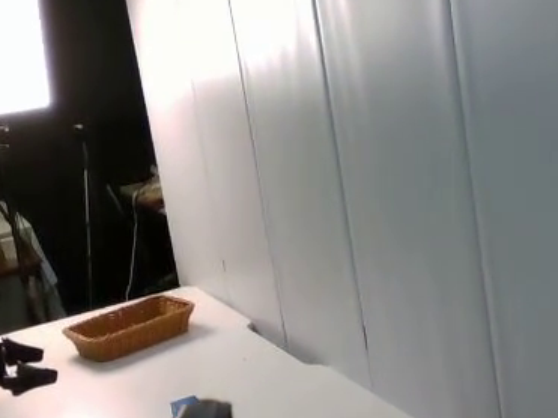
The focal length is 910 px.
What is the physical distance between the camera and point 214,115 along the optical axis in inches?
83.48

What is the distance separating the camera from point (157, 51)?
2426mm

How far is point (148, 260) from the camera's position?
4752mm

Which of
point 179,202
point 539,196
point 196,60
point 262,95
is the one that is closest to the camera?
point 539,196

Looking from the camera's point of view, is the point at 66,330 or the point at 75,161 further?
the point at 75,161

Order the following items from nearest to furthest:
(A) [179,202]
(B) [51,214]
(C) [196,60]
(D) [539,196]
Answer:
1. (D) [539,196]
2. (C) [196,60]
3. (A) [179,202]
4. (B) [51,214]

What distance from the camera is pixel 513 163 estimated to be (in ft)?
3.599

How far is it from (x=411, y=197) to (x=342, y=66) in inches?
9.98

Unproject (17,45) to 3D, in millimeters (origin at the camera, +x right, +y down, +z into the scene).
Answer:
(-1077, -672, 3785)

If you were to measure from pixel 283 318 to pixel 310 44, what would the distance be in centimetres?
69.8

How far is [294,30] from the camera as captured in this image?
5.283ft

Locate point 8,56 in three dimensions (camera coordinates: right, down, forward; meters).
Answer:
(-1.112, -0.628, 3.780)

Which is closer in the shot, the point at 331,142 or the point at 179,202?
the point at 331,142

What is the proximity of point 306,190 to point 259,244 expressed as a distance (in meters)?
0.353

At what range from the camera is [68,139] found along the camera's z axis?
4544 mm

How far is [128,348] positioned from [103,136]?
102.47 inches

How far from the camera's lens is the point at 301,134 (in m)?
1.683

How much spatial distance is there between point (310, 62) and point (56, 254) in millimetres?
3276

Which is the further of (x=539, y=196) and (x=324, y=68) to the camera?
(x=324, y=68)

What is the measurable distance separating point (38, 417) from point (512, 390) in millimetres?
1013

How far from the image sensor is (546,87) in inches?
39.77

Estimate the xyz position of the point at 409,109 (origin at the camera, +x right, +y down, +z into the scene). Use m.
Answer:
(0.185, -0.142, 1.297)

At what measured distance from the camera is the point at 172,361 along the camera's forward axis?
6.714ft
